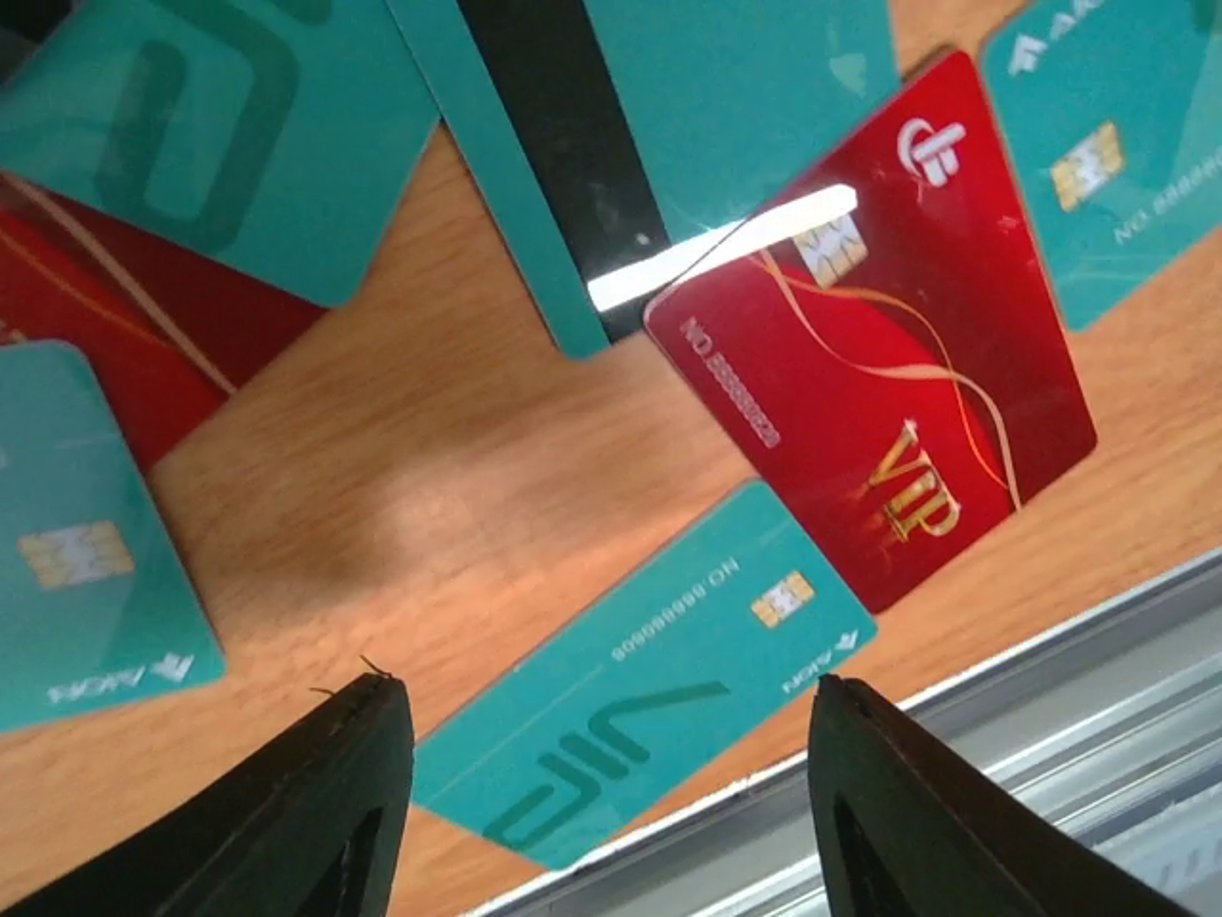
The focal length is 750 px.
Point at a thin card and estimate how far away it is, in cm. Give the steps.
Location: (867, 335)
Edge pixels: (755, 463), (1032, 241)
Apparent size = sqrt((1032 - 755)^2 + (463 - 241)^2) = 355 px
True size ≈ 5.4 cm
Depth = focal length * true size / apparent size = 750 * 5.4 / 355 = 11.4 cm
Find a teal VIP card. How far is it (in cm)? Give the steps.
Location: (728, 625)
Edge pixels: (470, 828), (820, 554)
Apparent size = sqrt((820 - 470)^2 + (828 - 554)^2) = 444 px
True size ≈ 8.5 cm
Depth = focal length * true size / apparent size = 750 * 8.5 / 444 = 14.4 cm
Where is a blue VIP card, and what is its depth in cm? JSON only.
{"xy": [1104, 86], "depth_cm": 10.3}
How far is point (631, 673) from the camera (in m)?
0.135
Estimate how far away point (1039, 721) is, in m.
0.190
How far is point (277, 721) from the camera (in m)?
0.117
